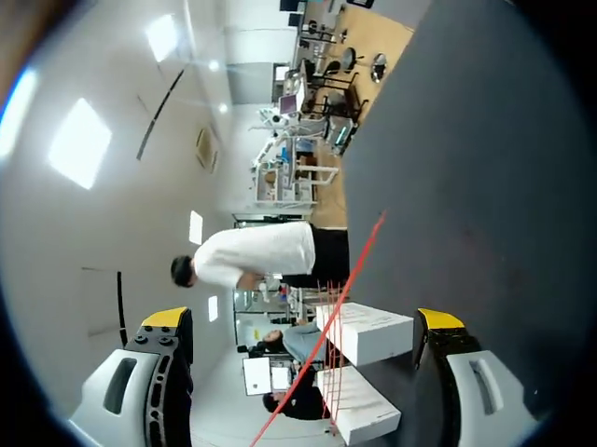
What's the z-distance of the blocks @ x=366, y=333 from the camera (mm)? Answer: around 250mm
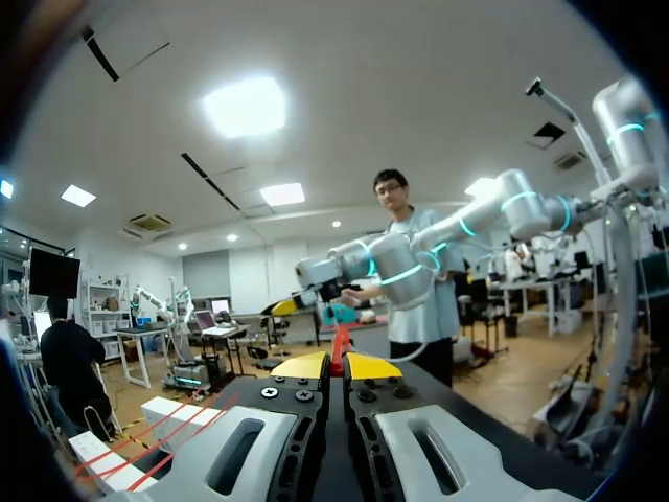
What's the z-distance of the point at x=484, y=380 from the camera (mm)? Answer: around 1562mm
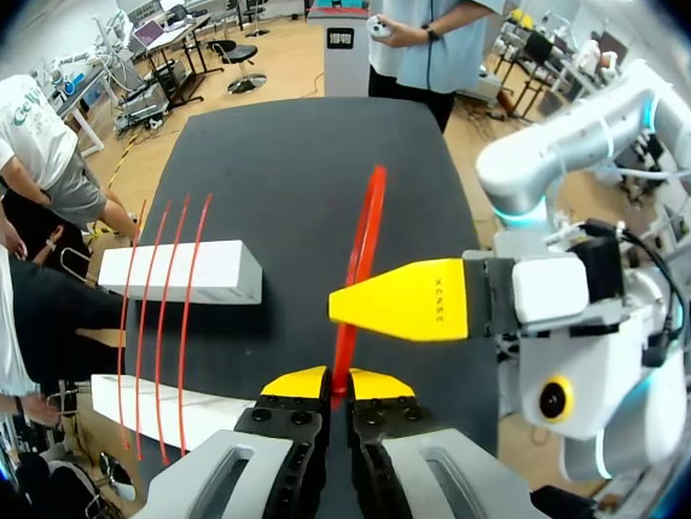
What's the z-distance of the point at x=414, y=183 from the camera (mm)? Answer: around 489mm
